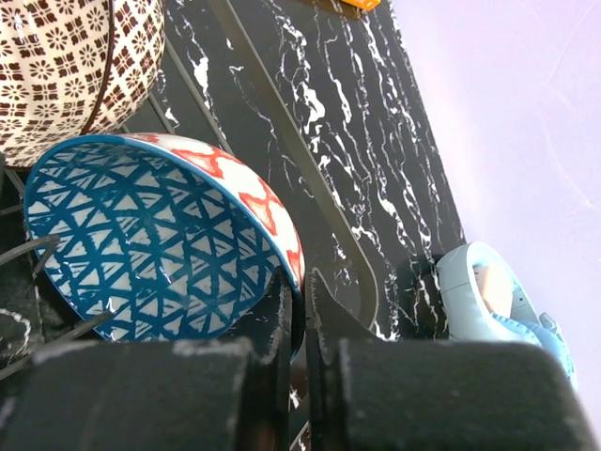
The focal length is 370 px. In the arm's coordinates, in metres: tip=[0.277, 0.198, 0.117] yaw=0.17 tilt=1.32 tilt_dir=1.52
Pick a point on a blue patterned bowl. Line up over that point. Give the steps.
Blue patterned bowl: at (176, 237)
Where the gripper would land: (187, 310)
Offset right in the picture ≈ -0.035 m
Offset up in the picture ≈ 0.023 m
Picture right, in the arm's axes = (cos(yaw), sin(yaw)) = (cos(0.17), sin(0.17)) = (0.986, 0.169)
Picture up, in the arm's axes = (-sin(yaw), cos(yaw)) = (-0.169, 0.986)
Move = offset right × picture right + offset up × picture up = -0.035 × (0.986, 0.169) + 0.023 × (-0.169, 0.986) = (-0.038, 0.017) m
Target = tip + move = (0.277, 0.198) + (-0.038, 0.017) = (0.239, 0.215) m
Length of the move = √((-0.038)² + 0.017²) = 0.042 m
Lined up before the move (within 0.02 m)? 0.042 ≥ 0.02, so no
